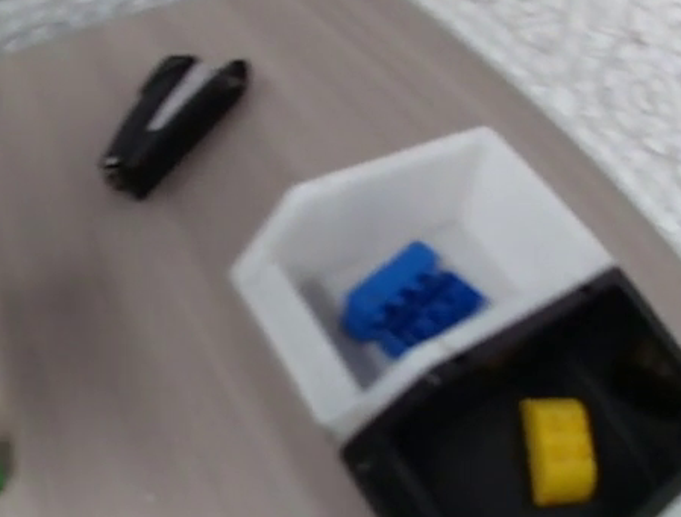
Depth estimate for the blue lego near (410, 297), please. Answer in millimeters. 369
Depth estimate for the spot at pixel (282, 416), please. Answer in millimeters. 341
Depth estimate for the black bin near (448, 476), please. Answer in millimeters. 327
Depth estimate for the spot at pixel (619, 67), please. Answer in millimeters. 487
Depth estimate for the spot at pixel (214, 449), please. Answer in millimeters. 324
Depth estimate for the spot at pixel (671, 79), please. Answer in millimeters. 444
